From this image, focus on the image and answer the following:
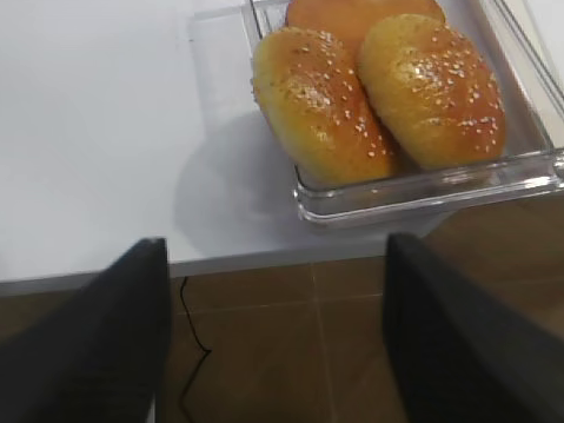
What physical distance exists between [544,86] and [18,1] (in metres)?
0.325

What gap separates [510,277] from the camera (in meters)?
1.135

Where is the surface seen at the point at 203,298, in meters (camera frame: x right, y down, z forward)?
(-0.151, 0.165, 1.114)

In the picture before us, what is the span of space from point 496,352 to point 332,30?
0.846ft

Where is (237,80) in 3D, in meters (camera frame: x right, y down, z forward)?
(-0.027, -0.079, 0.344)

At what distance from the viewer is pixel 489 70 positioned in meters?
0.268

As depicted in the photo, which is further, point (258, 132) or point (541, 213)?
point (541, 213)

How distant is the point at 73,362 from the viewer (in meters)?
0.072

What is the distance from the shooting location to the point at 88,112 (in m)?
0.330

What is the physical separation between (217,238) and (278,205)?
37 millimetres

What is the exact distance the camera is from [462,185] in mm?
255

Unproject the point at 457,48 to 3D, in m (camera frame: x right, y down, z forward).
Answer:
(0.079, -0.073, 0.258)

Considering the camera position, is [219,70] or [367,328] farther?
[367,328]

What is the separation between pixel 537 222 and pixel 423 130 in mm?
1048

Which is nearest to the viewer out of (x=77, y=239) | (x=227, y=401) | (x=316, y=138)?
(x=316, y=138)

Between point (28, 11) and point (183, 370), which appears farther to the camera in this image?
point (183, 370)

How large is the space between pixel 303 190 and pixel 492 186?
0.274 ft

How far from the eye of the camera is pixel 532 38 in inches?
14.33

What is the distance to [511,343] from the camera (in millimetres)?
78

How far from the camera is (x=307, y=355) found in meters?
1.065

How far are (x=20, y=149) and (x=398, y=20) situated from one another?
0.700ft

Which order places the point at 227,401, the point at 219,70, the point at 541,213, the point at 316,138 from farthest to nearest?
1. the point at 541,213
2. the point at 227,401
3. the point at 219,70
4. the point at 316,138

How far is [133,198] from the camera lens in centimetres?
30.5
